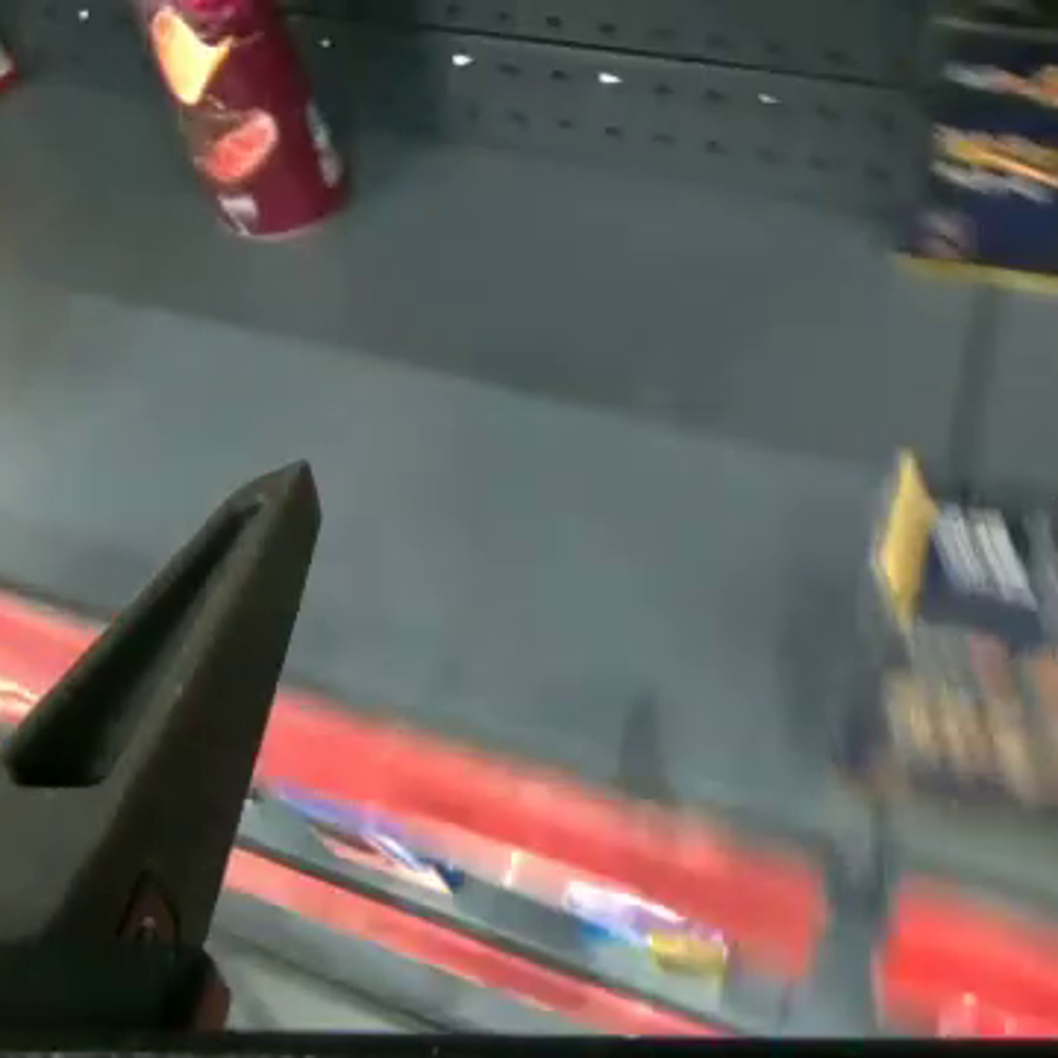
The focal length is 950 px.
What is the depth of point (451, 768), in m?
0.31
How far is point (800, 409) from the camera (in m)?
0.38
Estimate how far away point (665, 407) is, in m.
0.38
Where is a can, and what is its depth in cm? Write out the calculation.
Location: (260, 145)
Endpoints: (184, 129), (303, 79)
Size in the image = √((303 - 184)² + (129 - 79)²) = 129 px
Actual size ≈ 5.6 cm
Depth = focal length · actual size / size in the image = 950 · 5.6 / 129 = 41.2 cm
